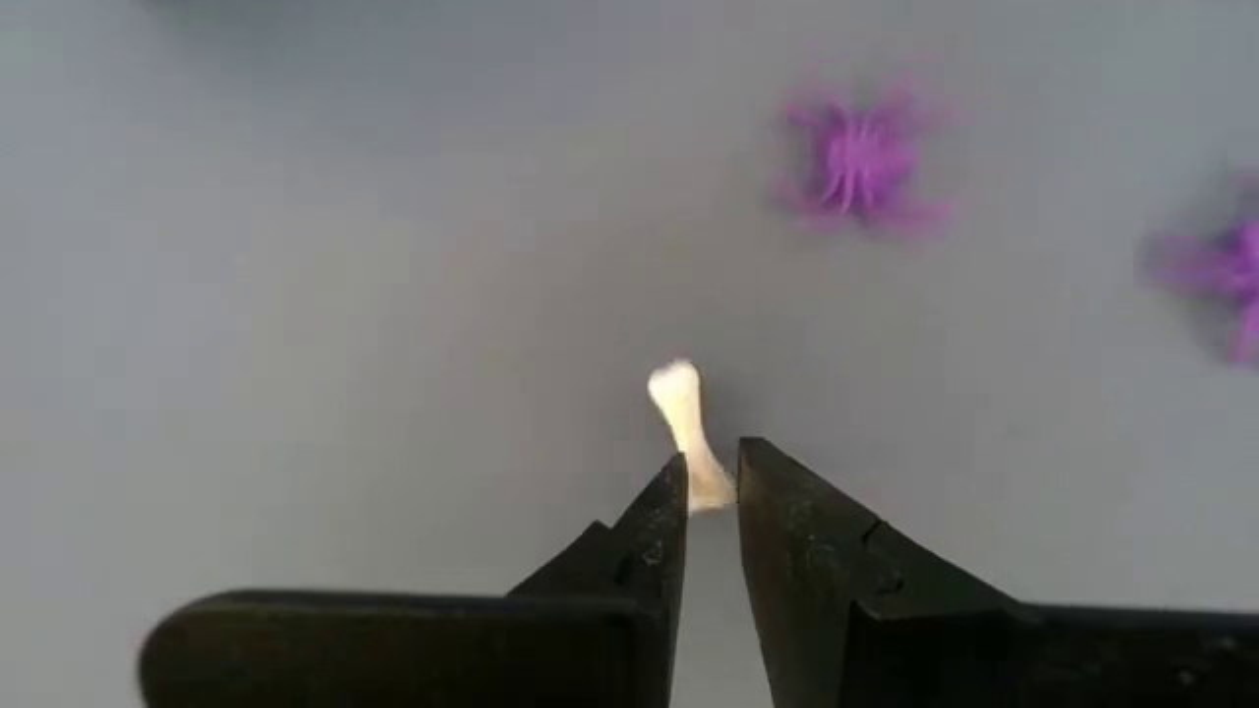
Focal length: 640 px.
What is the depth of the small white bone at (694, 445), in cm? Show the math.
Real size ≈ 2.5 cm
Edge pixels: (667, 366), (715, 507)
Size in pixels = √((715 − 667)² + (507 − 366)²) = 149 px
Distance = focal length × real size / size in pixels = 640 × 2.5 / 149 = 10.7 cm
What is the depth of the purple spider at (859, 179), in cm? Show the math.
Real size ≈ 2.0 cm
Edge pixels: (852, 110), (864, 221)
Size in pixels = √((864 − 852)² + (221 − 110)²) = 112 px
Distance = focal length × real size / size in pixels = 640 × 2.0 / 112 = 11.4 cm
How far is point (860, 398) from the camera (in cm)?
11.1
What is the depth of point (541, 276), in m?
0.112
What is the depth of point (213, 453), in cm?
11.4
